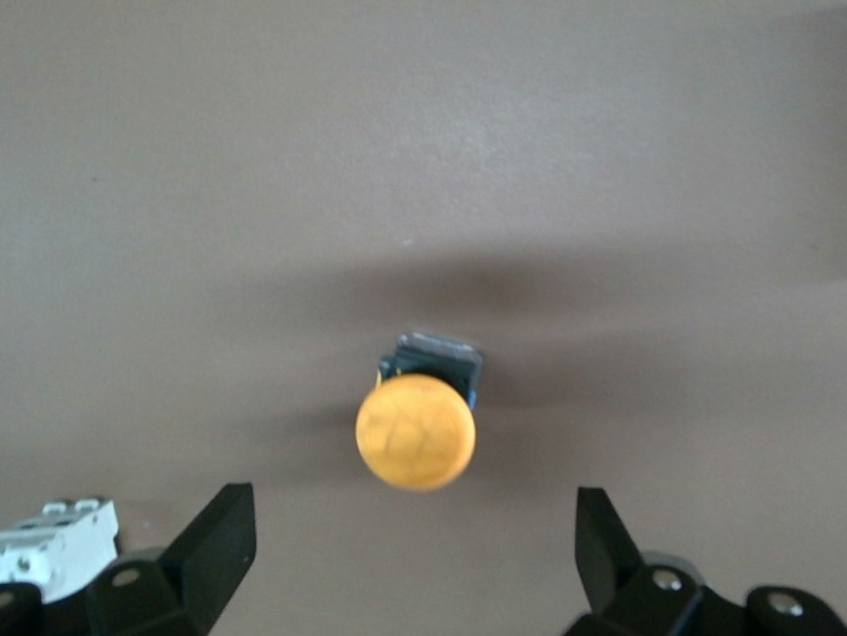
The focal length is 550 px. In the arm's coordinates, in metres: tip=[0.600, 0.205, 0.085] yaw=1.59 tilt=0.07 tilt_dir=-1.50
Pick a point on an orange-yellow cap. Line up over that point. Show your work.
Orange-yellow cap: at (414, 432)
Spot straight below the gripper: (425, 484)
Gap right in the image ≈ -0.003 m
Gap up in the image ≈ 0.017 m
Image right, in the arm's axes = (cos(yaw), sin(yaw)) = (cos(1.59), sin(1.59)) = (-0.019, 1.000)
Image up, in the arm's axes = (-sin(yaw), cos(yaw)) = (-1.000, -0.019)
Move = gap right * image right + gap up * image up = -0.003 * (-0.019, 1.000) + 0.017 * (-1.000, -0.019) = (-0.017, -0.003) m
Goal = tip + move = (0.600, 0.205) + (-0.017, -0.003) = (0.583, 0.202) m
Length of the move = sqrt((-0.017)^2 + (-0.003)^2) = 0.017 m
Lined up to begin with (within 0.02 m)? 0.017 < 0.02, so yes
